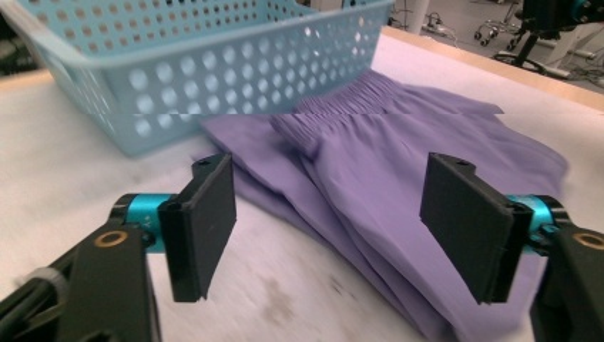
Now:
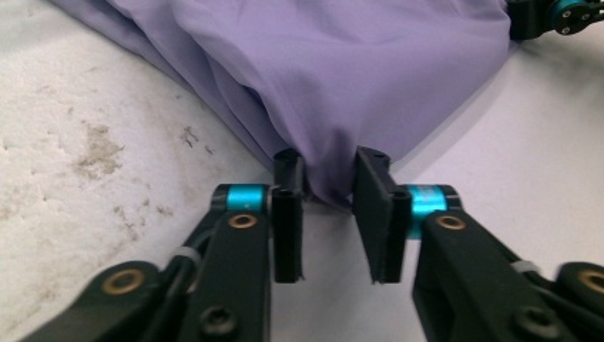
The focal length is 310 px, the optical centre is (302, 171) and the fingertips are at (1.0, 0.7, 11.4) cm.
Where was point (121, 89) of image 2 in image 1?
[278, 246]
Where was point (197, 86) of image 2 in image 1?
[332, 239]
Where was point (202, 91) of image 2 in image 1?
[337, 243]
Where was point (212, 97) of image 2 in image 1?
[346, 248]
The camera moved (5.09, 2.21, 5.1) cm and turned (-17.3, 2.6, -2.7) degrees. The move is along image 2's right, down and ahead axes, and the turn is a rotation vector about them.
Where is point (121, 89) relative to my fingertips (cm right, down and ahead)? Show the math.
Same point in image 1: (278, 246)
Lens distortion: small
With the camera's turn undone = (278, 246) rotated by (17.3, -2.6, 2.7) degrees = (263, 150)
Disparity in x = 263 - 121 = 142 px
Pixels from centre = 263 - 302 = -39 px
Depth = (focal length × move right - pixels from centre × move ahead) / disparity = (310 × 5.09 - (-39) × 5.1) / 142 = (1577.9 - (-198.9)) / 142 = 1776.8 / 142 = 12.5 cm
Right of the camera = (x - centre x) × depth / focal length = (121 - 302) × 12.5 / 310 = -7.3 cm
Down from the camera = (y - centre y) × depth / focal length = (89 - 171) × 12.5 / 310 = -3.3 cm
From the fingertips = (right, down, depth) - fingertips = (-7.3, -3.3, 12.5) - (1.0, 0.7, 11.4) = (-8.3, -4.0, 1.1) cm
Between the fingers? no
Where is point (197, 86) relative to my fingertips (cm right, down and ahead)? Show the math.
Same point in image 1: (332, 239)
Lens distortion: small
With the camera's turn undone = (332, 239) rotated by (17.3, -2.6, 2.7) degrees = (316, 145)
Disparity in x = 316 - 197 = 119 px
Pixels from centre = 316 - 302 = 14 px
Depth = (focal length × move right - pixels from centre × move ahead) / disparity = (310 × 5.09 - 14 × 5.1) / 119 = (1577.9 - 71.4) / 119 = 1506.5 / 119 = 12.7 cm
Right of the camera = (x - centre x) × depth / focal length = (197 - 302) × 12.7 / 310 = -4.3 cm
Down from the camera = (y - centre y) × depth / focal length = (86 - 171) × 12.7 / 310 = -3.5 cm
From the fingertips = (right, down, depth) - fingertips = (-4.3, -3.5, 12.7) - (1.0, 0.7, 11.4) = (-5.3, -4.2, 1.3) cm
Between the fingers? no
